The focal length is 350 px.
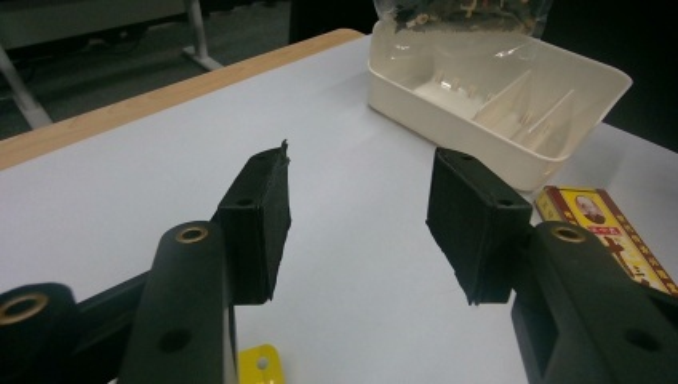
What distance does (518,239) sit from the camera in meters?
0.079

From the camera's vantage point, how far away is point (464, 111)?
0.426m

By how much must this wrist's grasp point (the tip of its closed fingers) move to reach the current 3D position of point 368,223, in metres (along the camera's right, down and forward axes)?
(0.020, 0.031, 0.187)

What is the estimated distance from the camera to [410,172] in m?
0.347

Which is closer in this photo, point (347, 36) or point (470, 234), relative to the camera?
point (470, 234)

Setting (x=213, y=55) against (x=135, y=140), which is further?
(x=213, y=55)

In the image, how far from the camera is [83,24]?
1.402 metres

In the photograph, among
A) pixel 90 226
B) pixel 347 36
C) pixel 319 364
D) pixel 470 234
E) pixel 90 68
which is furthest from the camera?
pixel 90 68

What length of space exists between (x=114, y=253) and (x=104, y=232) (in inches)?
0.90

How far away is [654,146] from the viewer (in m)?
0.430

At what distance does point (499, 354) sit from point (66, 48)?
2241 mm

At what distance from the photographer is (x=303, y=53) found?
542mm

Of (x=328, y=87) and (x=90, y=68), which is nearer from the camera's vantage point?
(x=328, y=87)

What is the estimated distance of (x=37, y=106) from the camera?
1.360 meters

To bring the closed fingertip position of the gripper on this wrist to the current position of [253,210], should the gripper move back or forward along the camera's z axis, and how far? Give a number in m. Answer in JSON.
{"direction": "back", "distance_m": 0.033}

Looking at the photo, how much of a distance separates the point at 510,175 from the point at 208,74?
0.394 meters

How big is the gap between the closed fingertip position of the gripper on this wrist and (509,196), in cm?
4.5

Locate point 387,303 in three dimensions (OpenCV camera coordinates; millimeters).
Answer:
(34, 78, 245)

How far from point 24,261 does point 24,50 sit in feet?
6.508

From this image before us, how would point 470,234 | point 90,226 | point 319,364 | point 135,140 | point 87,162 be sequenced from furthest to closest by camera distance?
point 135,140 > point 87,162 > point 90,226 > point 319,364 > point 470,234

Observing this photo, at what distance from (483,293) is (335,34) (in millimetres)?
611

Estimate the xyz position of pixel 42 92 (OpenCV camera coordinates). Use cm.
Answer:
(-129.2, -43.7, 150.0)

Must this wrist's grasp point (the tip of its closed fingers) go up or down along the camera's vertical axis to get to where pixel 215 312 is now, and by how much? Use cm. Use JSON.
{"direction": "down", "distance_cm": 2.4}

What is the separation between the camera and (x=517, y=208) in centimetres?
7.6

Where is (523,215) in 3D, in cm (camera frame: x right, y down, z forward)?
(4.1, 0.5, 7.7)

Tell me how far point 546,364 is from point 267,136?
331mm

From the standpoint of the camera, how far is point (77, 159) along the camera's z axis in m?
0.311
